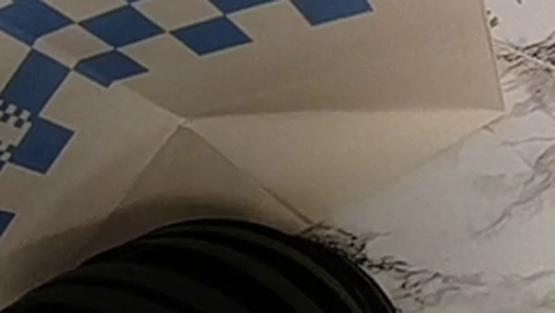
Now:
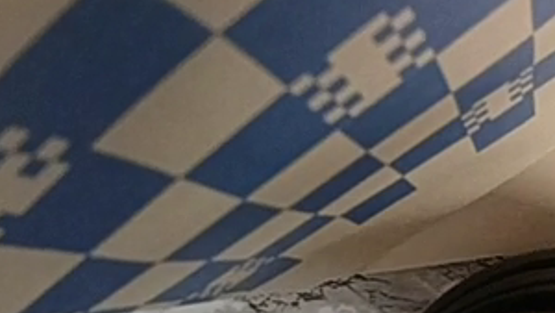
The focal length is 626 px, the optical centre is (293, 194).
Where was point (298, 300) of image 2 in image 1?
out of view
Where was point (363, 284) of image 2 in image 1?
hidden
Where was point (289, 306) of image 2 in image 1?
out of view
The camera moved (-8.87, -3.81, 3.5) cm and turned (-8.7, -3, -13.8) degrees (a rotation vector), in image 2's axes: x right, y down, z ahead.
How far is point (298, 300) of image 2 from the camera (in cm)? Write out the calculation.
Same point in image 1: out of view, so can't triangulate
Depth by eye ≈ 21.9 cm
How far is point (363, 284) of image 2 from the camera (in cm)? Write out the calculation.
Same point in image 1: hidden, so can't triangulate
Depth by eye ≈ 21.1 cm
